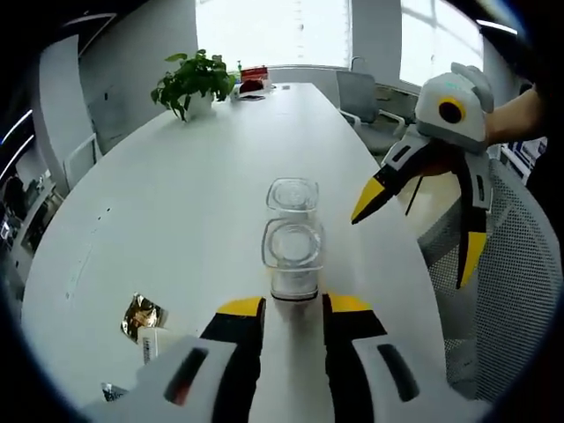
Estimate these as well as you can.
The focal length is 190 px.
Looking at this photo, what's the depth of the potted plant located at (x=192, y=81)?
About 535 millimeters
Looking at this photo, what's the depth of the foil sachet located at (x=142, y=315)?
About 146 millimeters
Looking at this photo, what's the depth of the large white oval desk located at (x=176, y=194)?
About 304 millimeters
